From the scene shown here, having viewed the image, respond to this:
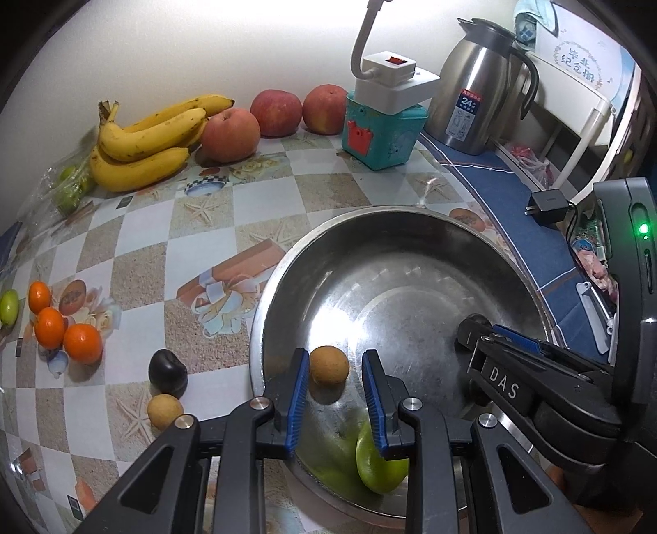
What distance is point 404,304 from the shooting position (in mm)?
191

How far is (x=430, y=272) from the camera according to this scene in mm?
208

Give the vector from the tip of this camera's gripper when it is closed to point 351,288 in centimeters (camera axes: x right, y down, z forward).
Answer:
(1.4, -3.5, 6.0)

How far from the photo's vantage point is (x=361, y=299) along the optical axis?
0.618 feet

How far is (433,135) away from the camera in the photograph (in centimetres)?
36.6

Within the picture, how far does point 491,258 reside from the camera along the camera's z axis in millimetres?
194

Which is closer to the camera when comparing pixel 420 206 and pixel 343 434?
pixel 343 434

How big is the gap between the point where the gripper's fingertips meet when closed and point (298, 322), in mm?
42

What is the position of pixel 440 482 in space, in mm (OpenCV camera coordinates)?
(27, 47, 44)

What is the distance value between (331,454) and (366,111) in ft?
0.999

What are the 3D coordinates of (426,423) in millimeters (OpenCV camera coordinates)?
(29, 42, 67)

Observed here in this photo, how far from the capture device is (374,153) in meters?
0.256

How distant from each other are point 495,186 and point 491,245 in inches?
8.17

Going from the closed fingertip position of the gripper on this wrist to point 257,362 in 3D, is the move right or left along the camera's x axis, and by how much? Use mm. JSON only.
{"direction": "left", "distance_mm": 40}

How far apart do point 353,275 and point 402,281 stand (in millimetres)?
41

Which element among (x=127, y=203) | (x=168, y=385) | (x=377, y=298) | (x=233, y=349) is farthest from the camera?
(x=127, y=203)

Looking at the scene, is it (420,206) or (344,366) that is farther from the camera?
(420,206)

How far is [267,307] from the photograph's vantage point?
14.3 centimetres

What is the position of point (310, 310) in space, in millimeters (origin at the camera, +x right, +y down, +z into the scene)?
(-15, 15, 173)

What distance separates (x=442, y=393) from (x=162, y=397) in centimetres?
18.8

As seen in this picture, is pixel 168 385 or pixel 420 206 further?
pixel 420 206

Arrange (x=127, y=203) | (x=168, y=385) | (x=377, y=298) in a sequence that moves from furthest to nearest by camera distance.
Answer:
(x=127, y=203) > (x=377, y=298) > (x=168, y=385)

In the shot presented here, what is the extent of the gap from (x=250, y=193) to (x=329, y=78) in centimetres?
26.7

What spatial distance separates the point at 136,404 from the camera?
0.126 meters

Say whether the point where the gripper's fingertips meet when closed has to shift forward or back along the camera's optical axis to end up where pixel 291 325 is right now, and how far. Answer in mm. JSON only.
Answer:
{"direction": "forward", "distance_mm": 26}

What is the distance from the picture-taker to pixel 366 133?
9.45 inches

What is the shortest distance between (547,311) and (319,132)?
1.218 ft
